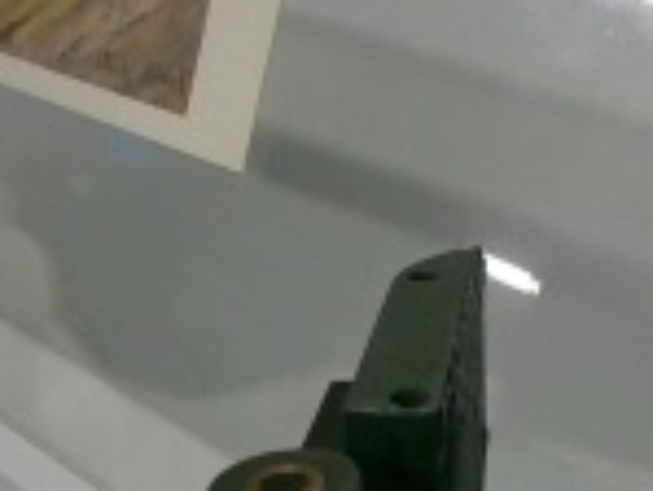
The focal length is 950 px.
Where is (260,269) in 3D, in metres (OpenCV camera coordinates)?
(-0.014, 0.006, 0.228)

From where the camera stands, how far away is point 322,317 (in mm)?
214

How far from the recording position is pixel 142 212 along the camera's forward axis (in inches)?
9.94

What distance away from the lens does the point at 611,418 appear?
175mm

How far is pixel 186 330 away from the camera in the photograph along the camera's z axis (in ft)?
0.73

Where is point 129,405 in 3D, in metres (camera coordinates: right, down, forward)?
(-0.040, 0.034, 0.213)

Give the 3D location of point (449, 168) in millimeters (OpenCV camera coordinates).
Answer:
(30, -19, 229)

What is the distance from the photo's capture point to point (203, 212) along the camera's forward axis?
0.808 ft

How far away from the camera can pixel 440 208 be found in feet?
0.73

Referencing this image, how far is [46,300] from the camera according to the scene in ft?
0.79

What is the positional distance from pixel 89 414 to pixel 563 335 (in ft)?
0.33

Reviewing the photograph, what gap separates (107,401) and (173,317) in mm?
23

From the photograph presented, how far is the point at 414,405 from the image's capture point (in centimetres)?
8.1

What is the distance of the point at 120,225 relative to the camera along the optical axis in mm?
251
